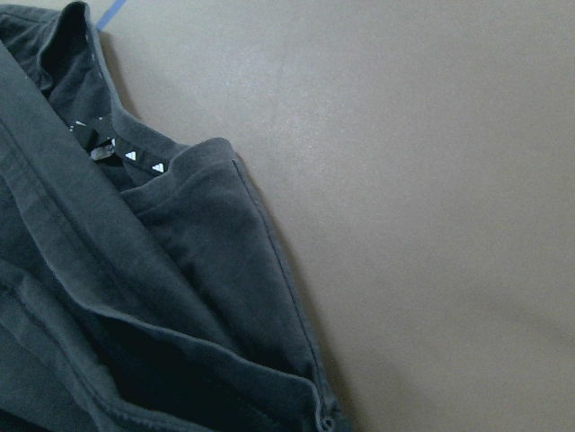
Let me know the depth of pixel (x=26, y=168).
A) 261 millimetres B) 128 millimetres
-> A) 261 millimetres
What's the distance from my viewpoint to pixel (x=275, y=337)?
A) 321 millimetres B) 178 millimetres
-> B) 178 millimetres
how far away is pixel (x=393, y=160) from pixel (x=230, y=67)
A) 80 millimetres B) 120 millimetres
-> B) 120 millimetres
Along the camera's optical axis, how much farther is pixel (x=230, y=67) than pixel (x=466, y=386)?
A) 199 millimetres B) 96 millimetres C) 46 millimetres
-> B) 96 millimetres
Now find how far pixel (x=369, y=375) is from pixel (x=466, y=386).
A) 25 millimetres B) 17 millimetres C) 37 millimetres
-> C) 37 millimetres
